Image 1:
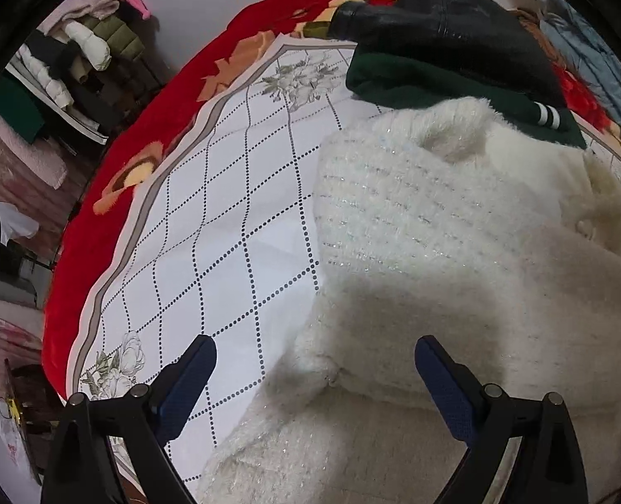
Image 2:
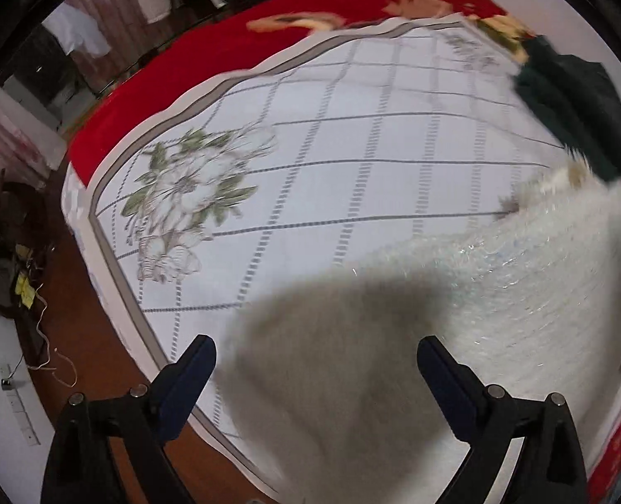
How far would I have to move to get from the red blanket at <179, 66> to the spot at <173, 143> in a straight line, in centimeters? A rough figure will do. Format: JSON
{"result_cm": 15}
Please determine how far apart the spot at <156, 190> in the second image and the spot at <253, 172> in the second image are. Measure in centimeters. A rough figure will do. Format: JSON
{"result_cm": 10}
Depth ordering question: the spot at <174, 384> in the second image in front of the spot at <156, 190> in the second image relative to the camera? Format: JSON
{"result": true}
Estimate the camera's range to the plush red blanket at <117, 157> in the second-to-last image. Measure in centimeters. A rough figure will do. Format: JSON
{"result_cm": 35}
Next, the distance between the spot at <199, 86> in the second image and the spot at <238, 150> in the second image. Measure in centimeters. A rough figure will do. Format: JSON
{"result_cm": 12}
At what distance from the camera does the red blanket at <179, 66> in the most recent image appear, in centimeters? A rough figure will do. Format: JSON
{"result_cm": 25}
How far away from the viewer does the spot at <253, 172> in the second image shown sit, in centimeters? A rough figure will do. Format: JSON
{"result_cm": 22}
